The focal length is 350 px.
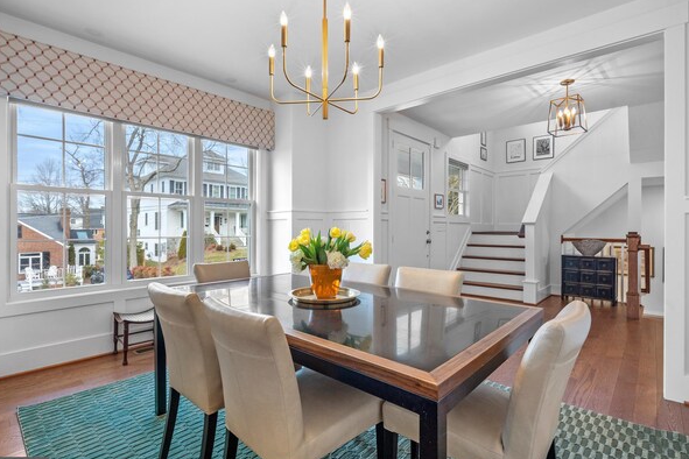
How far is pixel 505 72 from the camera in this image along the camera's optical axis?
3.01 meters

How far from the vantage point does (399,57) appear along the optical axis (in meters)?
3.25

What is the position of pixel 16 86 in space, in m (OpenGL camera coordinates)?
(-2.35, 1.02, -2.53)

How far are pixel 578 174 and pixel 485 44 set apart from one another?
4.03m

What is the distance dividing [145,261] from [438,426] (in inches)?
129

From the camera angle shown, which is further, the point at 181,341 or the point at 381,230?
the point at 381,230

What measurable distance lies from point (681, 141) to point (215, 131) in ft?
12.4

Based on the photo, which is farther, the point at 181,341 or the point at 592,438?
the point at 592,438

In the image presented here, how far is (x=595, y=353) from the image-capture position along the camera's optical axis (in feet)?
10.2

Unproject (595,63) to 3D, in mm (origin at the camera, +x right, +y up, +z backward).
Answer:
(2295, 1520, -3292)

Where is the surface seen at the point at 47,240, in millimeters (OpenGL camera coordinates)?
(-2395, -90, -2832)

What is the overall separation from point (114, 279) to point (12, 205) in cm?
91

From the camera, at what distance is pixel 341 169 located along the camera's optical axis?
14.0ft

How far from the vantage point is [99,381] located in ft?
8.37

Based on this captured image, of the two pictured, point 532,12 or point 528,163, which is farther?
point 528,163

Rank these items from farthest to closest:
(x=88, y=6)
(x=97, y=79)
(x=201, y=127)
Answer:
(x=201, y=127) → (x=97, y=79) → (x=88, y=6)

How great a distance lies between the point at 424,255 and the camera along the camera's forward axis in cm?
518

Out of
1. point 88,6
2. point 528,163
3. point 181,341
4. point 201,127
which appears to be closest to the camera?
point 181,341

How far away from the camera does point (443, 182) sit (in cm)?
570

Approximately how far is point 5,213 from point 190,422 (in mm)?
2111

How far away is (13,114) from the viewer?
2666 mm

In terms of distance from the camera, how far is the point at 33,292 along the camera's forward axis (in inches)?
108

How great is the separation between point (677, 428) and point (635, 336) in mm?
2007
